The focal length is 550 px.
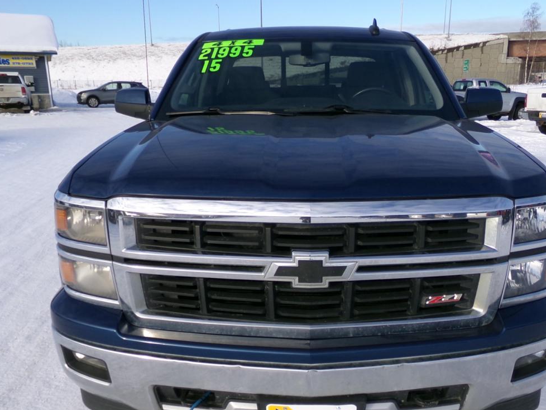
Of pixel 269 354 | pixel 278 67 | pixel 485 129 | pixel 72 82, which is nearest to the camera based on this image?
pixel 269 354

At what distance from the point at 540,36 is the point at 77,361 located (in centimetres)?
7309

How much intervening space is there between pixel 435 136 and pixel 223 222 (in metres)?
1.15

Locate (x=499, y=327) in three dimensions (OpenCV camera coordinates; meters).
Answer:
(0.82, 0.44, 1.92)

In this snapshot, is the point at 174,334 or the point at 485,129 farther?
the point at 485,129

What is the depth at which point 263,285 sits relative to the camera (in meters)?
1.91

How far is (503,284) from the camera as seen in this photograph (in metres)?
1.95

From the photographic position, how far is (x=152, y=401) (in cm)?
199

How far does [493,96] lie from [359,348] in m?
2.21

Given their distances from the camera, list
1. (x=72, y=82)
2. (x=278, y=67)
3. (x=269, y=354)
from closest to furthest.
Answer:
(x=269, y=354) < (x=278, y=67) < (x=72, y=82)

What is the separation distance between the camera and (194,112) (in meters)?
3.16

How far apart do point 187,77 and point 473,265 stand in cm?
231

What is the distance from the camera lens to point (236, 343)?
191cm

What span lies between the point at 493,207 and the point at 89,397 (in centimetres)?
172

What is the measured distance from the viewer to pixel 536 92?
50.2ft

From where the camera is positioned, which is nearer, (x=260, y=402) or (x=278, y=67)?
(x=260, y=402)

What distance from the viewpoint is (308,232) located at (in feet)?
6.01

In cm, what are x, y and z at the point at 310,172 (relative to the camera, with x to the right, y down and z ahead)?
(13, -11, 195)

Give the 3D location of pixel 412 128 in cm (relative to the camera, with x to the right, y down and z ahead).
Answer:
(67, -37, 265)

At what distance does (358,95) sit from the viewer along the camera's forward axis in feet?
10.7

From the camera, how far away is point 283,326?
1.90m

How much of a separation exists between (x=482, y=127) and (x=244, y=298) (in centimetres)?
182

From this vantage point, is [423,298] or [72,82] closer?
[423,298]
